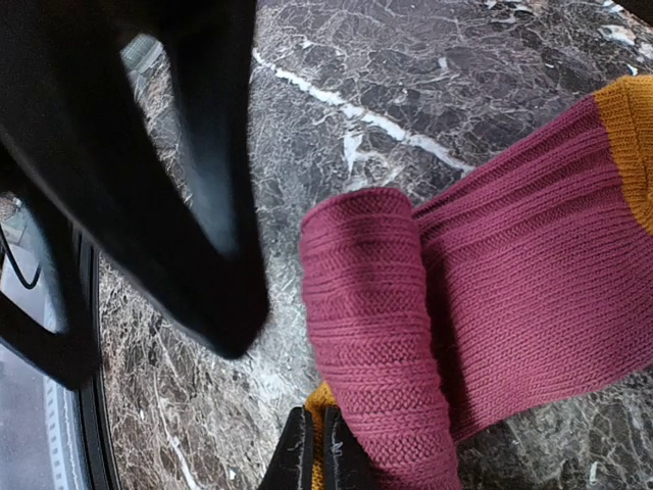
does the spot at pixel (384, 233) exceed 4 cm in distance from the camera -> Yes.
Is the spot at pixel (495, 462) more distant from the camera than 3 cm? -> Yes.
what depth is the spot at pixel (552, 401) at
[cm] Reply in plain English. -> The spot at pixel (552, 401) has a depth from the camera of 7.3 cm.
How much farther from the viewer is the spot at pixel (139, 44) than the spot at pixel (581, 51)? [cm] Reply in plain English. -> The spot at pixel (139, 44) sits deeper in the scene than the spot at pixel (581, 51), by 22.5 cm.
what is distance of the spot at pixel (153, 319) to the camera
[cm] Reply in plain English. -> In this image, the depth of the spot at pixel (153, 319) is roughly 17.4 cm.
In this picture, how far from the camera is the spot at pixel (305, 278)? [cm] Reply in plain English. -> In this image, the depth of the spot at pixel (305, 278) is roughly 9.2 cm.
